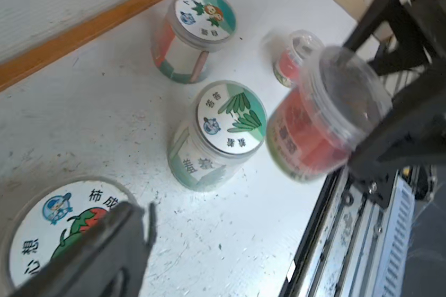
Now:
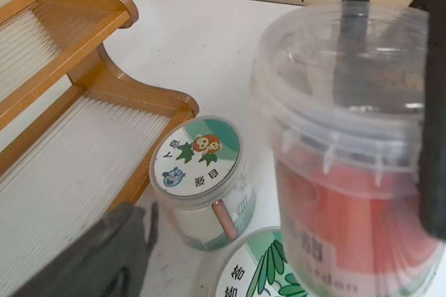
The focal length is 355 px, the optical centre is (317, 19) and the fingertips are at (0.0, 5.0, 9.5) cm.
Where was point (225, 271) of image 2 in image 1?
[209, 91]
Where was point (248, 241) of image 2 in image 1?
[226, 84]
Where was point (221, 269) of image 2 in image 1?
[206, 88]
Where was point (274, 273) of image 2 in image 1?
[238, 108]
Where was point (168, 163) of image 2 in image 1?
[185, 7]
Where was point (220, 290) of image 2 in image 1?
[204, 98]
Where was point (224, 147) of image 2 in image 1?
[224, 21]
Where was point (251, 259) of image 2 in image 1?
[226, 94]
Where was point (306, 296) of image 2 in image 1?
[253, 130]
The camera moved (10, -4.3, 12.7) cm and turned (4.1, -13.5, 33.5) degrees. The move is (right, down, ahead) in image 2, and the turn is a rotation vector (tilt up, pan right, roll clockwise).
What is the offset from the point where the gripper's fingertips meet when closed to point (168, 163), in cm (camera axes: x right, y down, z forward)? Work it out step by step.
Match in image 1: (185, 7)
Lens distortion: small
Corrected for the turn = (185, 7) rotated by (-4.1, 13.5, -33.5) degrees = (291, 79)
Parallax in x = 291 − 168 = 123 px
Pixels from centre = 291 − 317 = -26 px
Depth = (focal length × move right − pixels from centre × move ahead) ÷ parallax = (355 × 10 − (-26) × 12.7) ÷ 123 = (3550 − (-330.2)) ÷ 123 = 3880.2 ÷ 123 = 31.5 cm
Right of the camera ≈ -13.2 cm
Down from the camera ≈ 11.9 cm
From the fingertips = (right, down, depth) − fingertips = (-13.2, 11.9, 31.5) − (0.0, 5.0, 9.5) = (-13.2, 6.9, 22.0) cm
Between the fingers? no
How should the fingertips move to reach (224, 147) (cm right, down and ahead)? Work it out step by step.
Match in image 1: (224, 21)
Lens distortion: small
Corrected for the turn = (224, 21) rotated by (-4.1, 13.5, -33.5) degrees = (328, 71)
Parallax in x = 328 − 224 = 104 px
Pixels from centre = 328 − 317 = 11 px
Depth = (focal length × move right − pixels from centre × move ahead) ÷ parallax = (355 × 10 − 11 × 12.7) ÷ 104 = (3550 − 139.7) ÷ 104 = 3410.3 ÷ 104 = 32.8 cm
Right of the camera ≈ -8.6 cm
Down from the camera ≈ 11.0 cm
From the fingertips = (right, down, depth) − fingertips = (-8.6, 11.0, 32.8) − (0.0, 5.0, 9.5) = (-8.6, 6.0, 23.3) cm
Between the fingers? no
